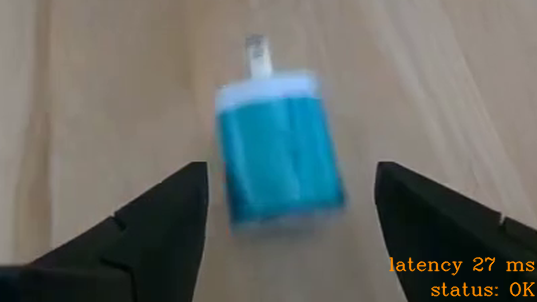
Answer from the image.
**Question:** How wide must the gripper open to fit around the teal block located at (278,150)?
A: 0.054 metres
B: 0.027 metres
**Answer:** B

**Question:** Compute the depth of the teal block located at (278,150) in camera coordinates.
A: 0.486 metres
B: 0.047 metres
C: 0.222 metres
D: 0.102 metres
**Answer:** D

